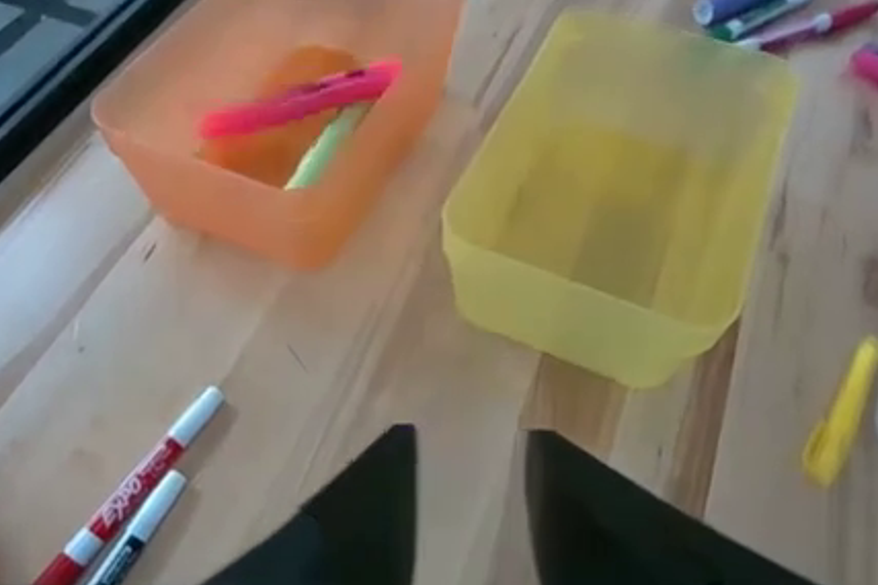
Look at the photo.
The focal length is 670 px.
**Relative to the hand, does the yellow bin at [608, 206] fall on the left or right?**
right

**Depth reading at the yellow bin?**
approximately 371 mm

**how much up/down does the arm need to go, in the end effector's frame, to face the yellow bin straight on**
3 mm up

